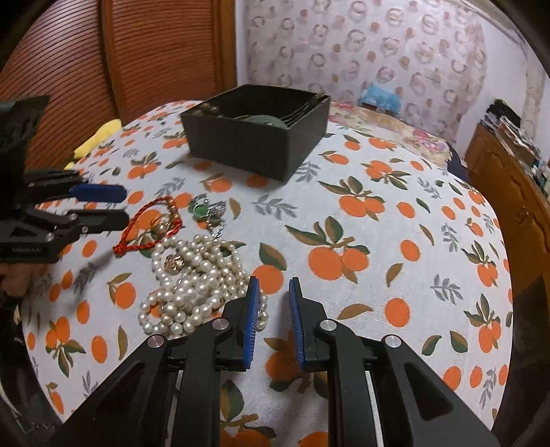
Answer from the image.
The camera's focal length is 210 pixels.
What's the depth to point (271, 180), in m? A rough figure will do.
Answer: About 0.20 m
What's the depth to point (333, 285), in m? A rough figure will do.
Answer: About 0.14 m
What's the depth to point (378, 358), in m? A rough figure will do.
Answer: About 0.07 m
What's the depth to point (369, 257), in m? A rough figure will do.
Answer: About 0.15 m
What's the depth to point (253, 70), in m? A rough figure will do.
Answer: About 1.78 m
